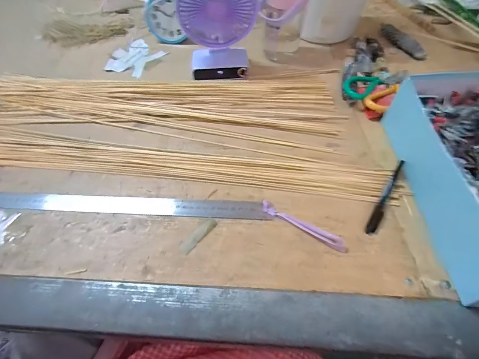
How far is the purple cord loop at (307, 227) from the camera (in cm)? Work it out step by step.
Opposite edges: (262, 206), (347, 248)
Real size parallel to the image plane ~ 13.3 cm
Size in pixels = sqrt((347 - 262)**2 + (248 - 206)**2) = 95 px
Focal length ~ 280 px
Distance = focal length * real size / size in pixels = 280 * 13.3 / 95 = 39.2 cm
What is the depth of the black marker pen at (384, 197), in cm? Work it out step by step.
Opposite edges: (402, 160), (368, 235)
Real size parallel to the image plane ~ 11.8 cm
Size in pixels = sqrt((402 - 368)**2 + (235 - 160)**2) = 82 px
Distance = focal length * real size / size in pixels = 280 * 11.8 / 82 = 40.3 cm
